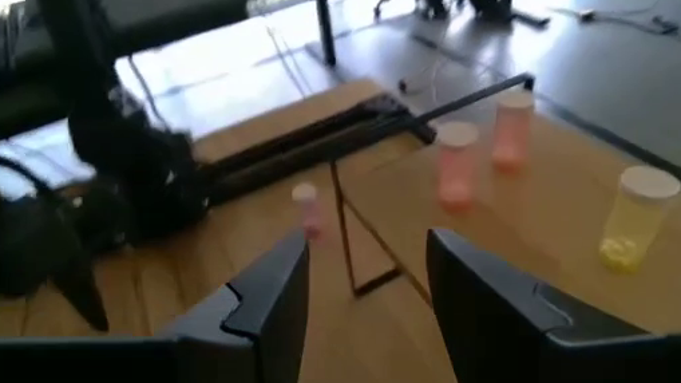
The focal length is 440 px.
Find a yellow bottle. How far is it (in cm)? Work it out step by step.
Pixel: (636, 216)
Endpoints: (620, 272), (655, 168)
Apparent span = √((655 − 620)² + (272 − 168)²) = 110 px
Actual span ≈ 6.4 cm
Distance = focal length × actual span / apparent span = 440 × 6.4 / 110 = 25.6 cm
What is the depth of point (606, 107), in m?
2.022
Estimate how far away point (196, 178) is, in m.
0.570
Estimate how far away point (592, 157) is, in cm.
33.3
